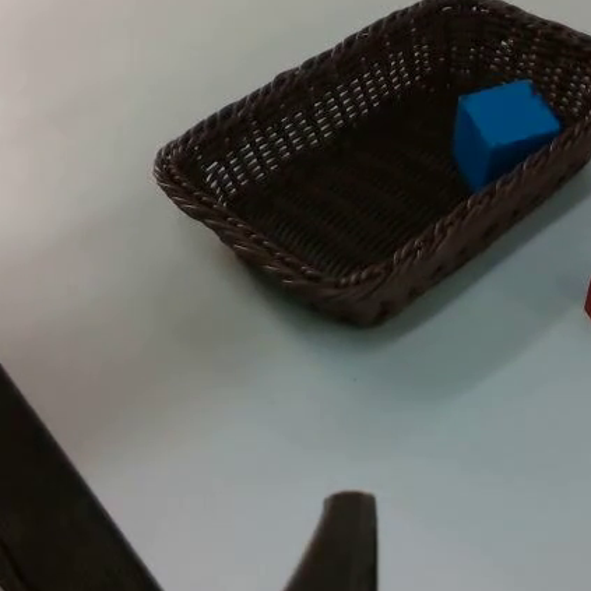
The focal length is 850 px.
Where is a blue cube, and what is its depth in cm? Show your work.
Position in the image: (503, 122)
Opposite edges: (454, 153), (539, 97)
Span in pixels = sqrt((539 - 454)^2 + (153 - 97)^2) = 102 px
Real span: about 6.5 cm
Depth = focal length * real span / span in pixels = 850 * 6.5 / 102 = 54.2 cm
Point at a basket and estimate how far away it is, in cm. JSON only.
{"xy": [323, 176], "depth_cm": 59.9}
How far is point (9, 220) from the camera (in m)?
0.598
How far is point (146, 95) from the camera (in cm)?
69.0
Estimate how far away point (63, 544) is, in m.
1.259
